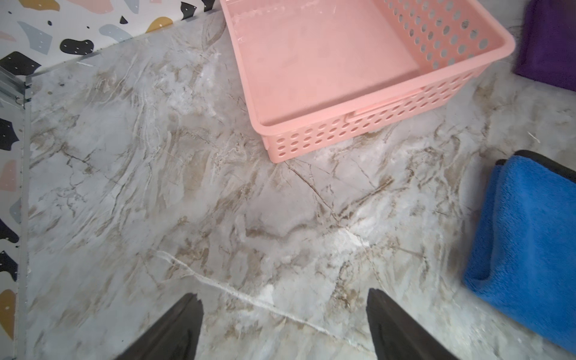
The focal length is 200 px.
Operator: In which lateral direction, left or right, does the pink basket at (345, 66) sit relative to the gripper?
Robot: right
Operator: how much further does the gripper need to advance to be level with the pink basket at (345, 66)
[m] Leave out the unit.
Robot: 0.270
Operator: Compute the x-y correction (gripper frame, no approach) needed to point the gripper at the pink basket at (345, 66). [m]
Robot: right: 0.087, then up: 0.101
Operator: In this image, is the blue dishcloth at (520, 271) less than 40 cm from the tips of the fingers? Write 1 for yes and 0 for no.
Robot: 1
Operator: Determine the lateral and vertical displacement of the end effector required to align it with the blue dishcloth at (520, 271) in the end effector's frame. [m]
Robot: right: 0.208, then down: 0.054
